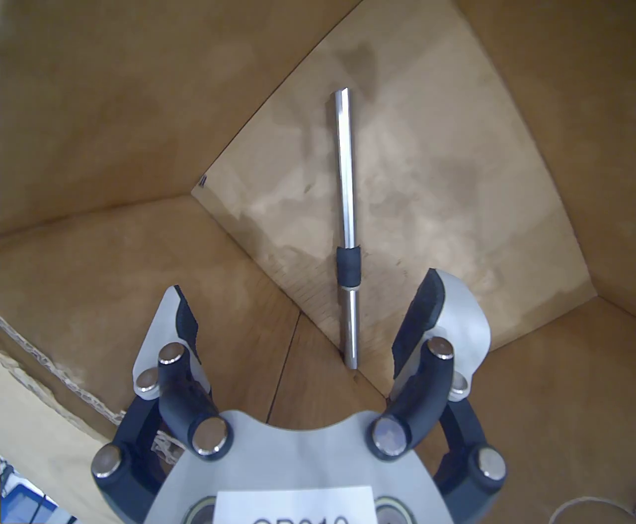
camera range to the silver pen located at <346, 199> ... 18.0 centimeters
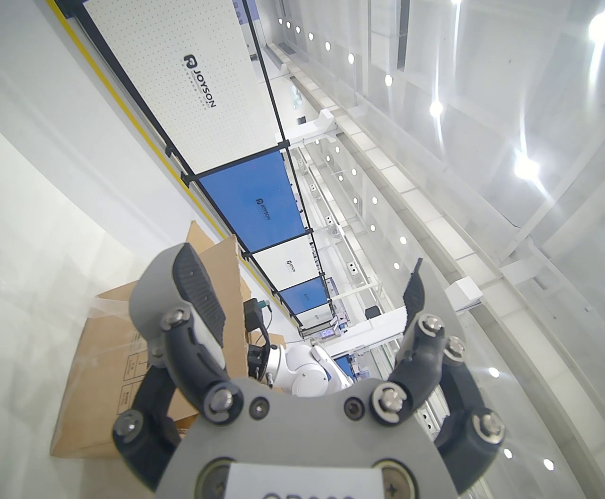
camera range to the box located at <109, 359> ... 25.2 centimeters
